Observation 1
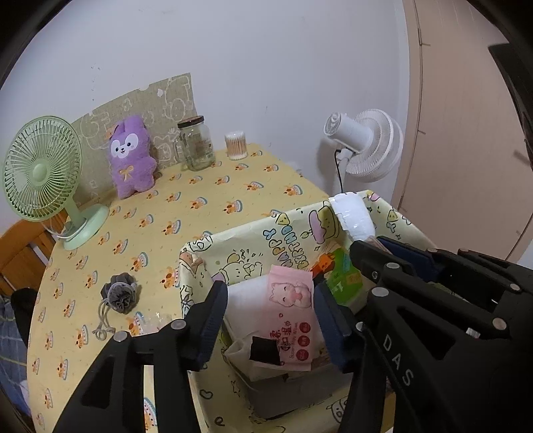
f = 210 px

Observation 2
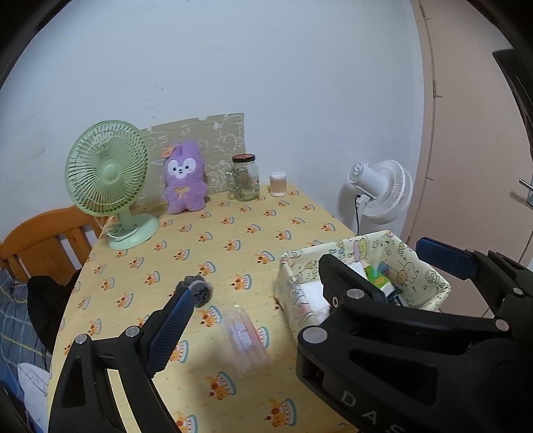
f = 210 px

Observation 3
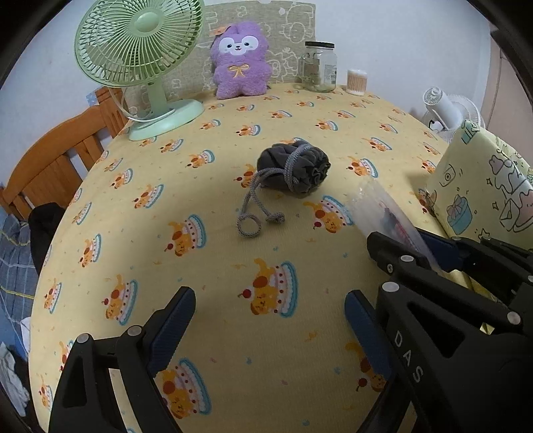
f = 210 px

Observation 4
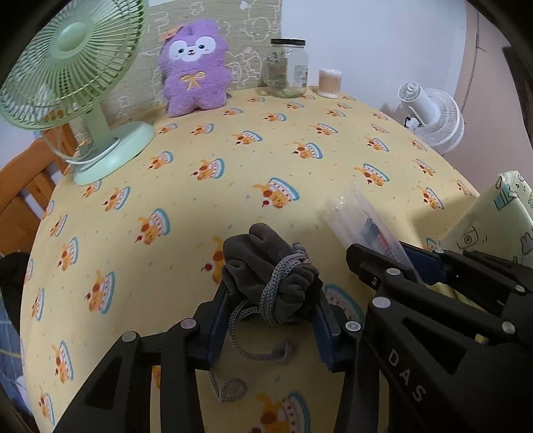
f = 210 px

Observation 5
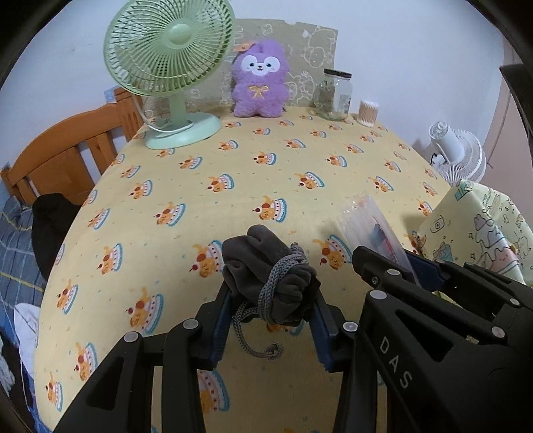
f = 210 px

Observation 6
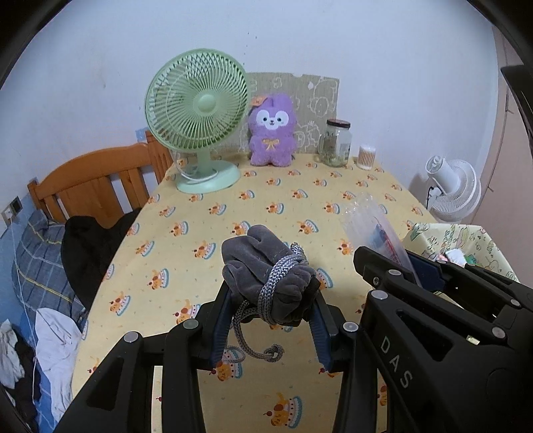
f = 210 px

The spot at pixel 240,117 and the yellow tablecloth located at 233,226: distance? Around 23.9 centimetres.
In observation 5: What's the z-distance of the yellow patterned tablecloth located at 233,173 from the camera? Around 27.0 centimetres.
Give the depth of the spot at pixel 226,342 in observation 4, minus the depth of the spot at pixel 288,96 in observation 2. -50.7 centimetres.
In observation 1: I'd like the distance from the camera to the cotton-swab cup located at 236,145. Around 51.0 centimetres.
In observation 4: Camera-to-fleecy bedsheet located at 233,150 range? Around 23.0 centimetres.
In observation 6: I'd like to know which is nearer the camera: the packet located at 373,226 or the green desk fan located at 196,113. The packet.
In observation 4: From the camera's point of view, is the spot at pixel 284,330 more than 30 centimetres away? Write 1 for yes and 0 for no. 0
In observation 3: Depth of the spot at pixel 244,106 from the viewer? Around 34.3 centimetres.
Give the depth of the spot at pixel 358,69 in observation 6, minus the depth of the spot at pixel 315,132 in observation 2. -26.2 centimetres.
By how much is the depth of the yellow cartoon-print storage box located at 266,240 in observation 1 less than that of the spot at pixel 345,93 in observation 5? 22.5 centimetres.
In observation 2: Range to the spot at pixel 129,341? Around 6.1 centimetres.
